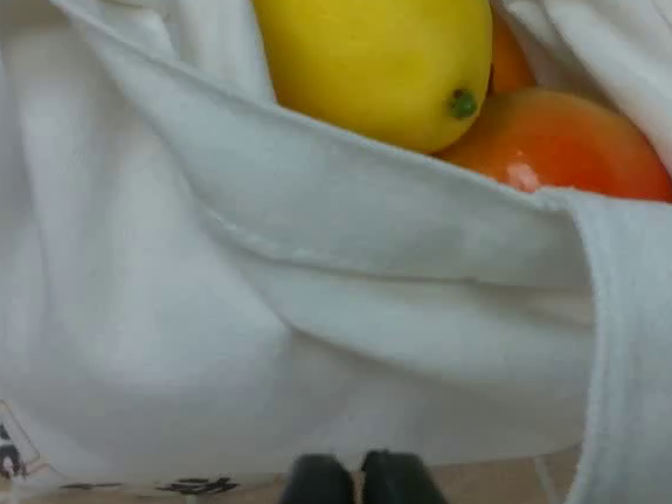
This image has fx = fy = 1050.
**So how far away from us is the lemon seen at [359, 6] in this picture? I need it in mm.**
229 mm

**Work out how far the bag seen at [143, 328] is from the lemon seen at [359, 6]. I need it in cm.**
8.4 cm

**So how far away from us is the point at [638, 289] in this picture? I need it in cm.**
15.6 cm

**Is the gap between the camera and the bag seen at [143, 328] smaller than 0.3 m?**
yes

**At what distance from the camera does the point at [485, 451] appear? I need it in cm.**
23.1 cm

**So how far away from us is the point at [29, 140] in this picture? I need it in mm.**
196 mm

